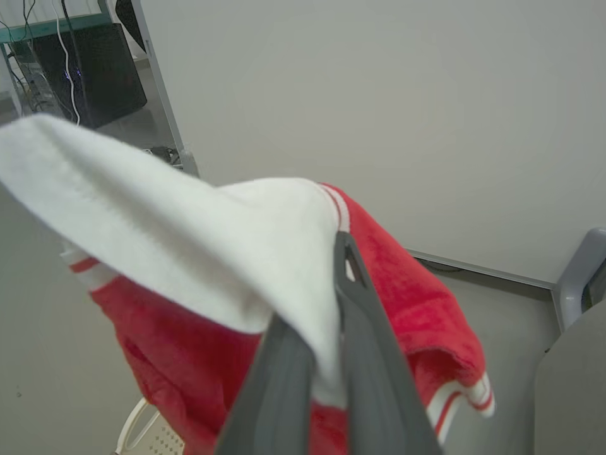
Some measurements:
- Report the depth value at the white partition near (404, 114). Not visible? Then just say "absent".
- Around 21.3 inches.
